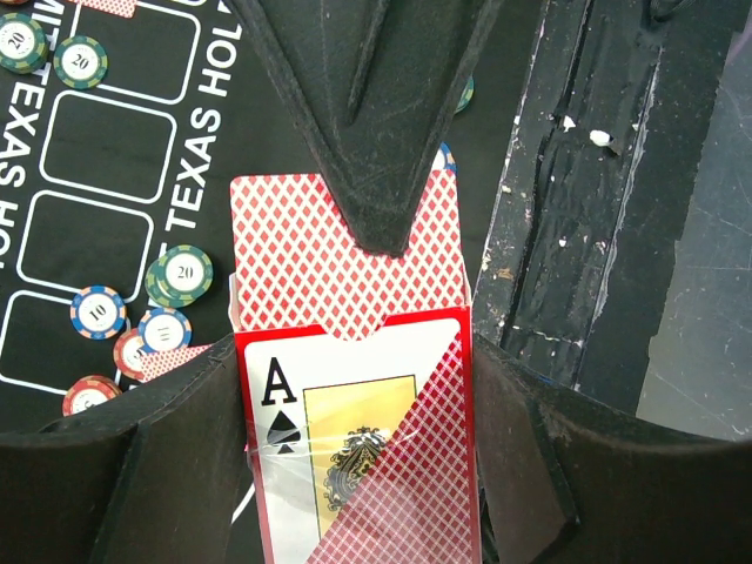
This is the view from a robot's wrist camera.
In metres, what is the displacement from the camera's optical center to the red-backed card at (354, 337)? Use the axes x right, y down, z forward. (-0.004, 0.014, 0.126)
